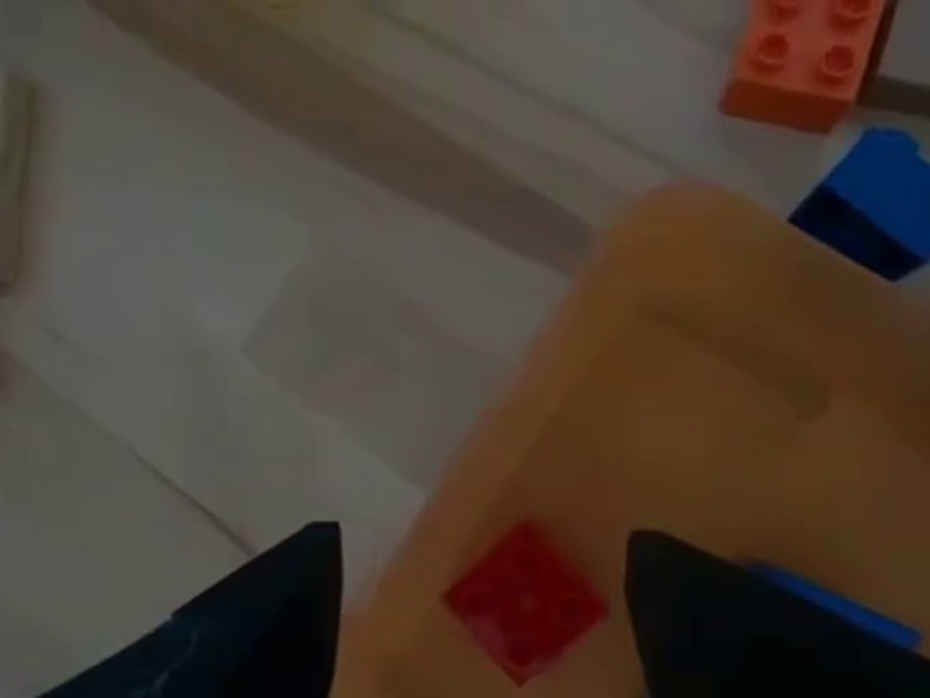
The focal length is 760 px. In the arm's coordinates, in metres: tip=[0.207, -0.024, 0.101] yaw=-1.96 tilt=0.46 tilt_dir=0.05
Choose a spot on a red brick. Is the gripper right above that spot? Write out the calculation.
Red brick: pixel (528, 599)
Where the gripper would land: (540, 508)
Error right in the image ≈ -0.002 m
Error up in the image ≈ -0.022 m
Image right, in the arm's axes = (cos(yaw), sin(yaw)) = (cos(-1.96), sin(-1.96)) = (-0.379, -0.925)
Image up, in the arm's axes = (-sin(yaw), cos(yaw)) = (0.925, -0.379)
Move = error right × image right + error up × image up = -0.002 × (-0.379, -0.925) + (-0.022) × (0.925, -0.379) = (-0.020, 0.010) m
New position = tip + move = (0.207, -0.024) + (-0.020, 0.010) = (0.187, -0.014) m
Distance to move = √((-0.020)² + 0.010²) = 0.022 m
Lined up (within 0.02 m)? 0.022 ≥ 0.02, so no
